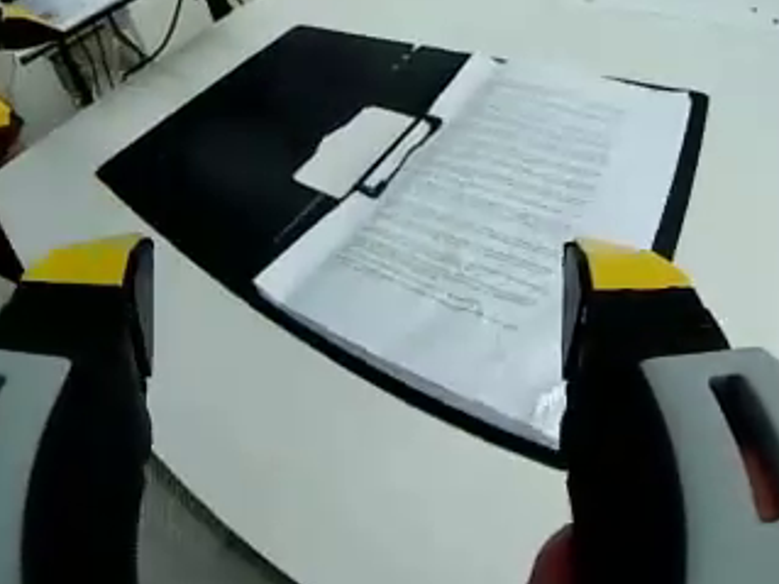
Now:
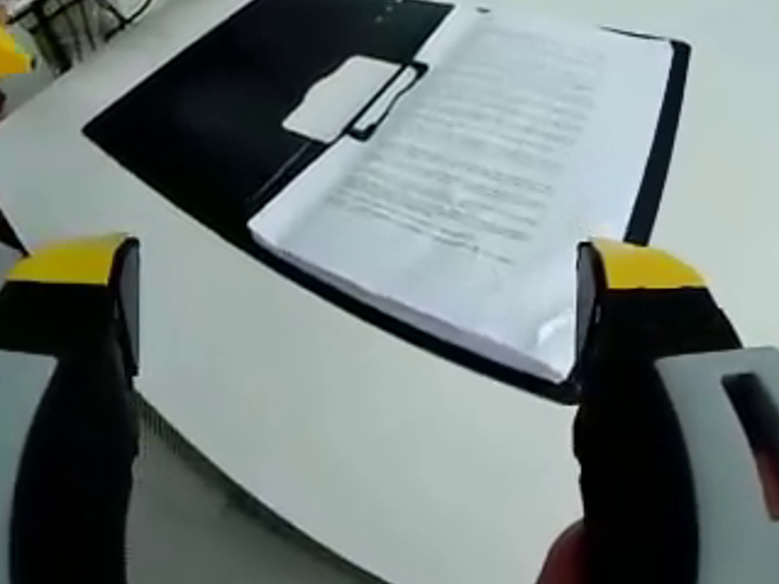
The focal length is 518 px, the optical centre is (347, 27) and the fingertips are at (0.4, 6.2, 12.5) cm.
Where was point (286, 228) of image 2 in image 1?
[293, 286]
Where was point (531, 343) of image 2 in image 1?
[531, 412]
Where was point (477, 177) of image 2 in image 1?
[485, 239]
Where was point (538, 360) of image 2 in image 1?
[538, 429]
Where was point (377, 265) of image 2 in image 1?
[382, 328]
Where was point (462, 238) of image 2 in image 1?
[467, 302]
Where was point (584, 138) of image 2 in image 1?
[597, 197]
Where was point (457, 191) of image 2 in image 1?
[465, 254]
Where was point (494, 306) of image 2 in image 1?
[497, 373]
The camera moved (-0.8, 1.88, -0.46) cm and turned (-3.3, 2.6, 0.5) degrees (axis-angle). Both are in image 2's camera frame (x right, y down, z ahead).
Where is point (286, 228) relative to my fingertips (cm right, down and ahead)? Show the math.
Match in image 1: (293, 286)
Lens distortion: too large to triangulate
Depth ≈ 30.9 cm
Right of the camera ≈ -3.8 cm
Down from the camera ≈ 12.7 cm
From the fingertips = (right, down, depth) − fingertips = (-3.8, 12.7, 30.9) − (0.4, 6.2, 12.5) = (-4.2, 6.5, 18.4) cm
Between the fingers? no
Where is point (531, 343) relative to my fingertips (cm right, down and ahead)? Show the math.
Match in image 1: (531, 412)
Lens distortion: too large to triangulate
Depth ≈ 20.5 cm
Right of the camera ≈ 8.9 cm
Down from the camera ≈ 15.3 cm
From the fingertips = (right, down, depth) − fingertips = (8.9, 15.3, 20.5) − (0.4, 6.2, 12.5) = (8.5, 9.1, 8.0) cm
Between the fingers? no
